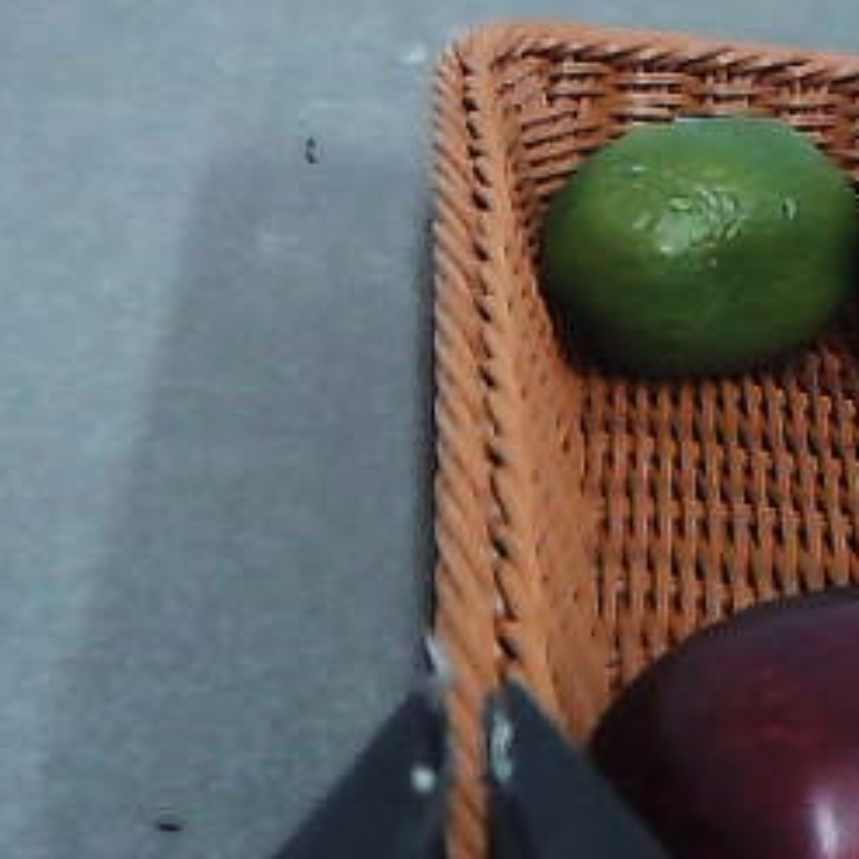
Is the green fruit seen at column 704, row 238's width under 10cm? Reply YES or NO. YES
How far does the camera sit from the green fruit seen at column 704, row 238? about 33.4cm
Can you measure the green fruit seen at column 704, row 238 to the basket seen at column 620, row 512? about 6.2cm
Compute the depth of the basket seen at column 620, row 512 in camera coordinates. about 32.0cm
